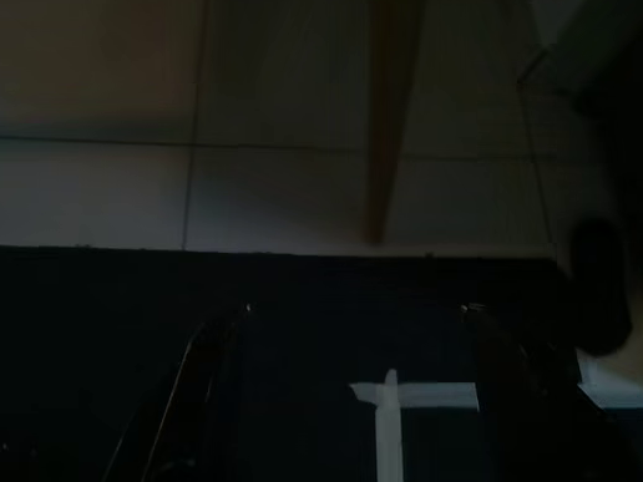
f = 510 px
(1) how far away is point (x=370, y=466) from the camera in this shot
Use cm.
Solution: about 72.6 centimeters
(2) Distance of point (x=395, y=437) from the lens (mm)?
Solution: about 741 millimeters
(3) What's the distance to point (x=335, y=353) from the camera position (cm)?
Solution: about 77.1 centimeters
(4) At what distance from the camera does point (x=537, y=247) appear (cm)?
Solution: about 85.4 centimeters
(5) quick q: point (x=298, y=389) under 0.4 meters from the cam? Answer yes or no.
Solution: no
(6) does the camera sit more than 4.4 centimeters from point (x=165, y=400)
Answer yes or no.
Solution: yes
